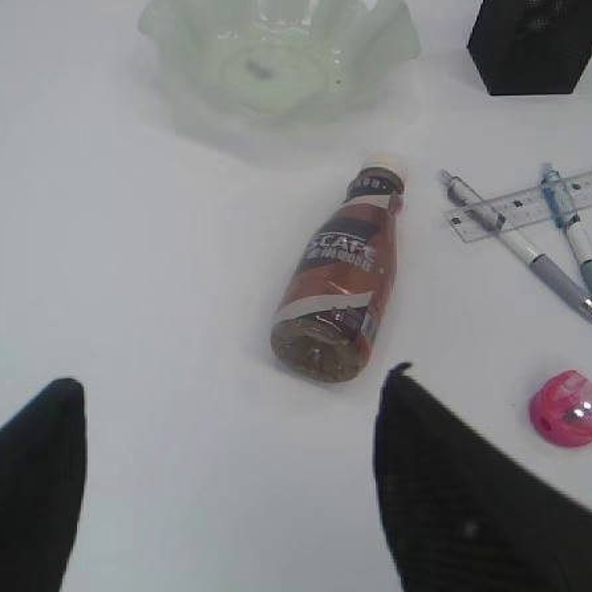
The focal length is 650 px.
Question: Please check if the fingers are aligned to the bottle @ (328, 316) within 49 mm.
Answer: No

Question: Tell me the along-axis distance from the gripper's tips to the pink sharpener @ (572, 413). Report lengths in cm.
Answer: 20.7 cm

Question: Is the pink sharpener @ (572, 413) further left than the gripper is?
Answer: No

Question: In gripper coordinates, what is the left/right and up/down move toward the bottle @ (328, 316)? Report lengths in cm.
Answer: Right by 5.5 cm and down by 8.6 cm

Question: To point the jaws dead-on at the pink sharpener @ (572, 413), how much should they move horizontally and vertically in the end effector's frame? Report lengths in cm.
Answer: Right by 19.1 cm and down by 14.1 cm

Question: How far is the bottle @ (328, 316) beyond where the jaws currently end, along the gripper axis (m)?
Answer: 0.215 m

